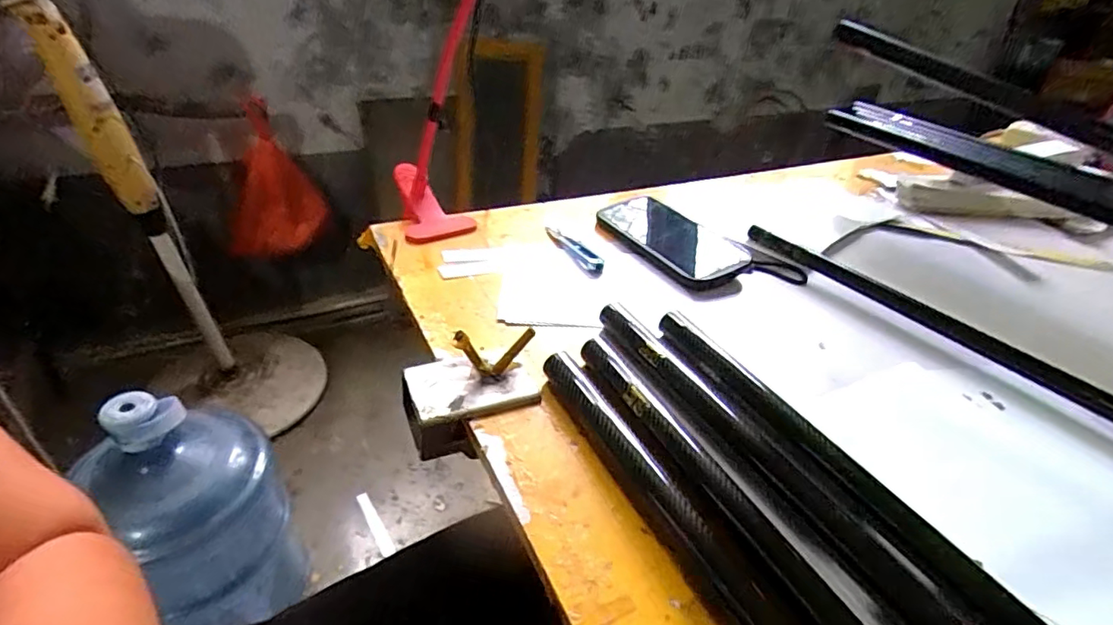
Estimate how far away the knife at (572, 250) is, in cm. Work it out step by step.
Edge pixels: (546, 226), (601, 274)
True size across the line of sight: about 7.2 cm
Size in the image = sqrt((601 - 546)^2 + (274 - 226)^2) = 73 px
Focal length: about 550 px
Depth = focal length * true size / size in the image = 550 * 7.2 / 73 = 54.2 cm
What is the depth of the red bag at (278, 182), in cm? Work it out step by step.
Edge pixels: (258, 95), (242, 256)
True size across the line of sight: about 39.8 cm
Size in the image = sqrt((258 - 242)^2 + (256 - 95)^2) = 162 px
Depth = focal length * true size / size in the image = 550 * 39.8 / 162 = 135.1 cm
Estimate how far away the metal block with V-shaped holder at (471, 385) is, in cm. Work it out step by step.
Edge pixels: (402, 391), (541, 391)
True size across the line of sight: about 9.3 cm
Size in the image = 541 - 402 = 139 px
Depth = focal length * true size / size in the image = 550 * 9.3 / 139 = 36.8 cm
